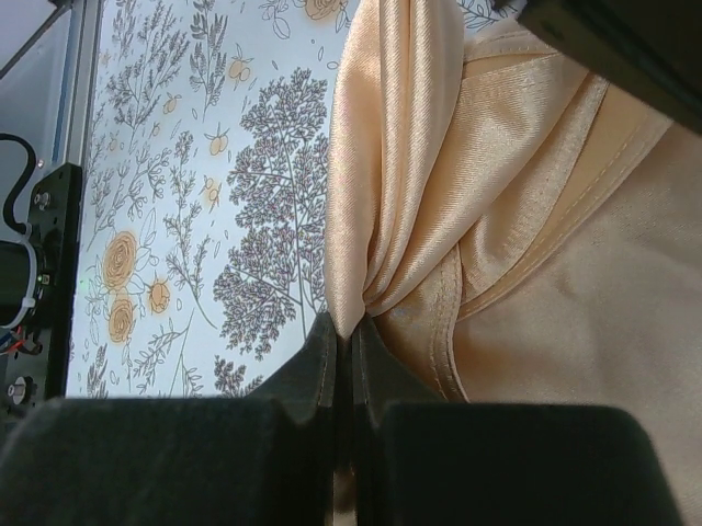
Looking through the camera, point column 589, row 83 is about 12.5 cm away.
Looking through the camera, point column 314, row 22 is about 22.1 cm away.
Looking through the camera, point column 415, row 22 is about 12.8 cm away.
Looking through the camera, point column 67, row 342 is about 30.0 cm away.
